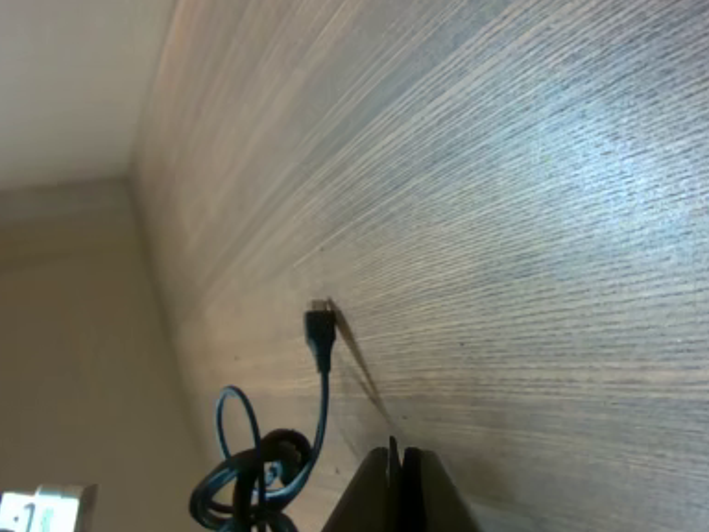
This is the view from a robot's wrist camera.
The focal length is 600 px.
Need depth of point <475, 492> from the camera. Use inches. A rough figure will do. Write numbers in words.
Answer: twelve inches
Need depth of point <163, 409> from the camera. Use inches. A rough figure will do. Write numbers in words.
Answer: thirty-nine inches
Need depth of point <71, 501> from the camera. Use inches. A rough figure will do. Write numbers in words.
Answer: fourteen inches
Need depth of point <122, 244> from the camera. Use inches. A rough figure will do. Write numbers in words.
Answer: forty inches
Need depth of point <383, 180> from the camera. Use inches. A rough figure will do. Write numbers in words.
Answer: thirteen inches
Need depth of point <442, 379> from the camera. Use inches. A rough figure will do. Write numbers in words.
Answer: twelve inches
